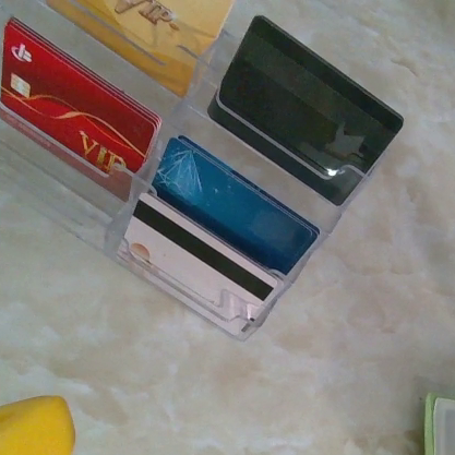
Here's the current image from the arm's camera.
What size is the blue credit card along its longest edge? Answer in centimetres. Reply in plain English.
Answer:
End to end, the blue credit card spans about 8.7 cm.
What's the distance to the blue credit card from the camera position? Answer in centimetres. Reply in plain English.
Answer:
From the viewpoint of this photo, the blue credit card is 22.0 cm away.
